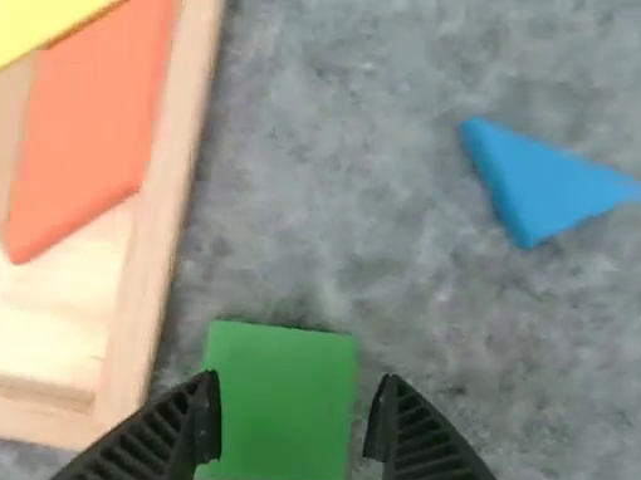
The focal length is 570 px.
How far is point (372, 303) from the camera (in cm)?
14.6
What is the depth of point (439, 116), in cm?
14.8
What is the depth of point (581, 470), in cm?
15.0
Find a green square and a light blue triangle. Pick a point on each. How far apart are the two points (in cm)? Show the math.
Green square: at (280, 403), depth: about 13.4 cm
Light blue triangle: at (541, 186), depth: about 14.1 cm
Offset in the image plane: about 8.3 cm
Depth offset = 14.1 - 13.4 = 0.7 cm
Distance = sqrt(offset in the image plane^2 + depth offset^2) = sqrt(8.3^2 + 0.7^2) = 8.3 cm
